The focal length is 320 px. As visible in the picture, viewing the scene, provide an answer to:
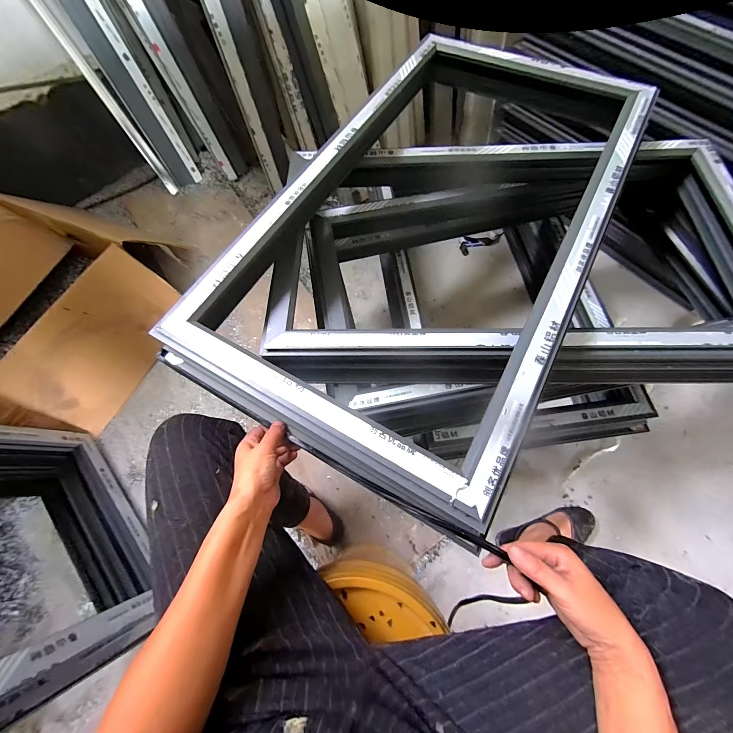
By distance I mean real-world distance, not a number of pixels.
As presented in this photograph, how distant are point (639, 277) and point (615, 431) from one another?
654 mm

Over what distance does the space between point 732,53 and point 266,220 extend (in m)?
1.17

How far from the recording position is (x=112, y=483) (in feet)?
2.82

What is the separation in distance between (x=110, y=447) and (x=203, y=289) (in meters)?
0.77

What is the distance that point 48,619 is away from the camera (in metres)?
0.78

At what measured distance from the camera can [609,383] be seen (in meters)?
0.62

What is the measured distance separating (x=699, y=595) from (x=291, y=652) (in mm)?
465

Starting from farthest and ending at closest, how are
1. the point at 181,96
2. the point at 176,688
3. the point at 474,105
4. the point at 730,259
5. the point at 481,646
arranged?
the point at 474,105, the point at 181,96, the point at 730,259, the point at 481,646, the point at 176,688

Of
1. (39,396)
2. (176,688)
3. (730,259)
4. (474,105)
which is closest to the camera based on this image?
(176,688)

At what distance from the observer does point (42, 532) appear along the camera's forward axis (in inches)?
34.06

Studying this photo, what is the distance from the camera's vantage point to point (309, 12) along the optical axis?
854 millimetres

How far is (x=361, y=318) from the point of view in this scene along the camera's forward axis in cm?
110.5

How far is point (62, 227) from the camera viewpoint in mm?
1087

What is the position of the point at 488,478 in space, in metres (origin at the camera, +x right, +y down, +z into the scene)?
(0.135, 0.125, 0.356)

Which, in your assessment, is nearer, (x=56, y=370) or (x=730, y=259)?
(x=730, y=259)

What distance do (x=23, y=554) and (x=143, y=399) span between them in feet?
1.54

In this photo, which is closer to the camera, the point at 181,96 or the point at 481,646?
the point at 481,646

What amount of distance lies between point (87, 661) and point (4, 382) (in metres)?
0.66

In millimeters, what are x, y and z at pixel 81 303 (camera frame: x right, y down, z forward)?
(-778, -173, 876)

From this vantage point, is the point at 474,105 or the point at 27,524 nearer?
the point at 27,524

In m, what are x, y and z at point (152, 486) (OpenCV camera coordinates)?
(-0.289, 0.162, 0.434)

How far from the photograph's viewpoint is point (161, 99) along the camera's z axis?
118.6 centimetres

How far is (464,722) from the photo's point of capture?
0.34 metres
